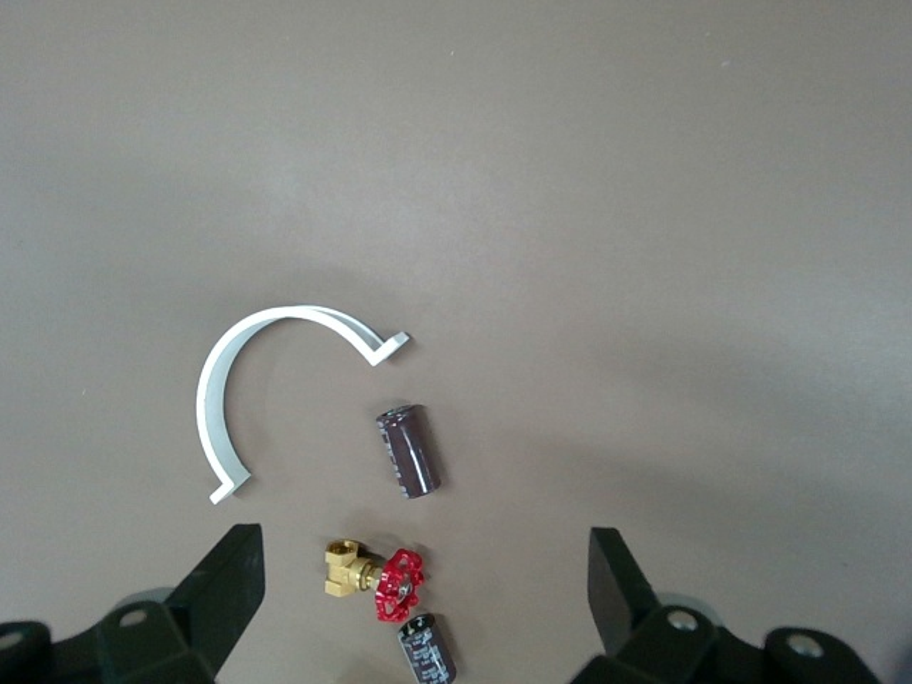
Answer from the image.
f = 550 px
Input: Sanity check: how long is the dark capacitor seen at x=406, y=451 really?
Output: 64 millimeters
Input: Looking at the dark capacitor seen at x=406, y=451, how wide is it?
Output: 28 millimeters
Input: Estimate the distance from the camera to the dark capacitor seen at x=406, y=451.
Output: 389 millimeters
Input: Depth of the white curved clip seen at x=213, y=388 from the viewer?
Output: 422 millimeters
